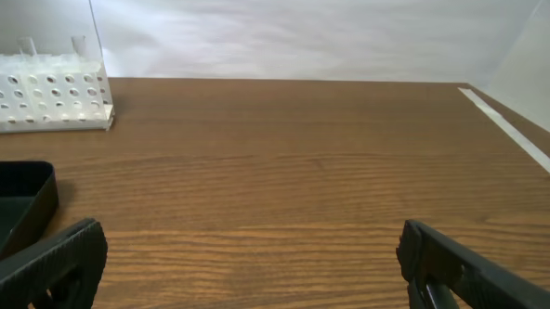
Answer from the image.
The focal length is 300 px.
How far must the jaws travel forward to reach the level of the rack at column 35, row 96? -> 28.0 cm.
Does the rack at column 35, row 96 lie on the left-hand or right-hand side of the gripper? -> Left.
